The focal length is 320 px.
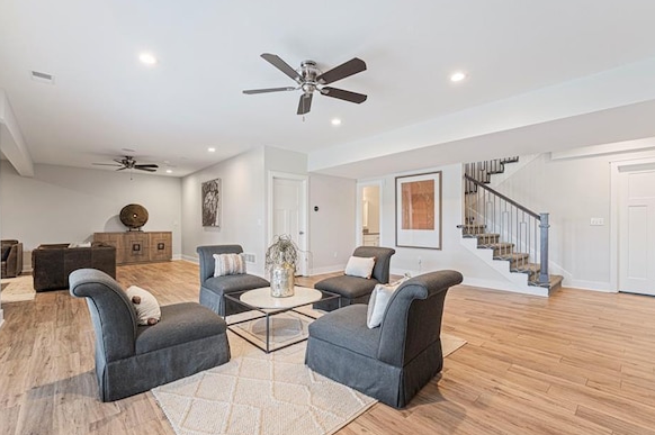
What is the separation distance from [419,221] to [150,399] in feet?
18.5

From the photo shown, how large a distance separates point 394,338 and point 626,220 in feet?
17.8

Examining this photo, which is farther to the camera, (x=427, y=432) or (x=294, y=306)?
(x=294, y=306)

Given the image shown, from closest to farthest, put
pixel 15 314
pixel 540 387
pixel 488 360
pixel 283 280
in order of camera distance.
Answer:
pixel 540 387 → pixel 488 360 → pixel 283 280 → pixel 15 314

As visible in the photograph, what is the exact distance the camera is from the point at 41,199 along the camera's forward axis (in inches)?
321

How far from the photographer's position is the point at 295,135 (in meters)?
5.44

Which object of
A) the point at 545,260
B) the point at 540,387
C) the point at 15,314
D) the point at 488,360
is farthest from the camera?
the point at 545,260

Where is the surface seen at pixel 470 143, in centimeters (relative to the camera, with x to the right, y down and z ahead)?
(199, -103, 438)

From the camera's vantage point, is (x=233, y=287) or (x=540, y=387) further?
(x=233, y=287)

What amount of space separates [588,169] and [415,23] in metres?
4.84

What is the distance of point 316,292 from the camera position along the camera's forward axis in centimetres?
341

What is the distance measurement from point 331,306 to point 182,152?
4.85 m

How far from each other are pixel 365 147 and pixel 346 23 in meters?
3.24

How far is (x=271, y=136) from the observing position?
5.52 metres

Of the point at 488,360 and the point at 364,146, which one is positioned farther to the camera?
the point at 364,146

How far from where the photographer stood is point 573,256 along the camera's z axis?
18.1 feet

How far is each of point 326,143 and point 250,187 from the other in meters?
1.85

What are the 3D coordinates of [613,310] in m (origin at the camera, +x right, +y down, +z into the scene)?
(3.77, 1.23, 4.14)

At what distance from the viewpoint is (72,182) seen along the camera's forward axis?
8561 mm

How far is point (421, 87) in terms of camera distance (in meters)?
3.49

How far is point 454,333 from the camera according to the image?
11.0 feet

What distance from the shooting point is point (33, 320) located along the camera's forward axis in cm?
378

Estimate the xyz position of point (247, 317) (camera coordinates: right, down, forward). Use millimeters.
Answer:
(-975, 1219, 3835)
